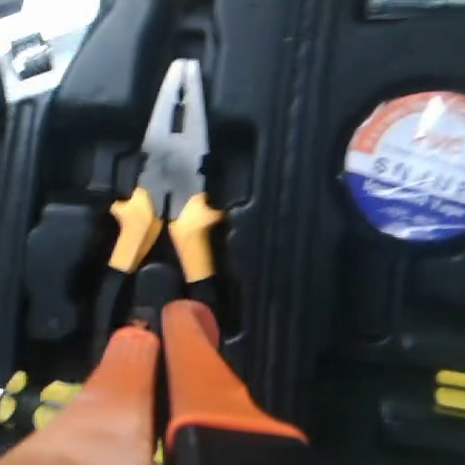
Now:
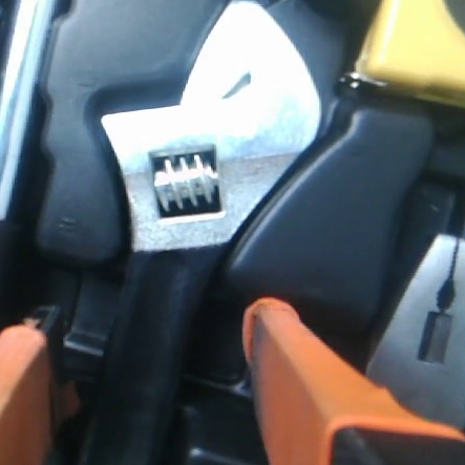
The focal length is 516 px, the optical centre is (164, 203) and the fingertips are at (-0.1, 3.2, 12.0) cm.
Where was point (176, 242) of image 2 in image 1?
[29, 93]
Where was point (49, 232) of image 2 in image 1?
out of view
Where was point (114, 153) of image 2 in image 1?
out of view
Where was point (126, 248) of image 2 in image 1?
[3, 103]
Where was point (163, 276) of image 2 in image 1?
[24, 115]
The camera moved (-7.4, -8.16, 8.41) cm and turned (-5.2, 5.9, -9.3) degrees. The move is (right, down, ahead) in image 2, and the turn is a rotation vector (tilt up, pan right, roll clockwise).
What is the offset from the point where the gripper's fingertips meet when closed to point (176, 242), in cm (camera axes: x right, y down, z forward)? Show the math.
In image 1: (29, 93)
Lens distortion: small
With the camera's turn undone = (29, 93) rotated by (5.2, -5.9, 9.3) degrees = (-9, 12)
Shift in y = 12 - 242 = -230 px
Pixels from centre = 12 - 203 = -191 px
Depth = (focal length * move down - pixels from centre * move ahead) / shift = (516 * (-8.16) - (-191) * 8.41) / (-230) = (-4210.56 - (-1606.31)) / (-230) = -2604.25 / (-230) = 11.3 cm
Right of the camera = (x - centre x) * depth / focal length = (176 - 164) * 11.3 / 516 = 0.3 cm
Down from the camera = (y - centre y) * depth / focal length = (242 - 203) * 11.3 / 516 = 0.9 cm
From the fingertips = (right, down, depth) - fingertips = (0.3, 0.9, 11.3) - (-0.1, 3.2, 12.0) = (0.4, -2.3, -0.7) cm
Would closing now pinch that exact spot? no
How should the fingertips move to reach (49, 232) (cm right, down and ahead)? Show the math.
In image 1: out of view, so can't triangulate
Depth by eye: about 11.3 cm
Right of the camera = (x - centre x) * depth / focal length = (49 - 164) * 11.3 / 516 = -2.5 cm
Down from the camera = (y - centre y) * depth / focal length = (232 - 203) * 11.3 / 516 = 0.6 cm
From the fingertips = (right, down, depth) - fingertips = (-2.5, 0.6, 11.3) - (-0.1, 3.2, 12.0) = (-2.4, -2.6, -0.7) cm
Would closing now pinch that exact spot? no
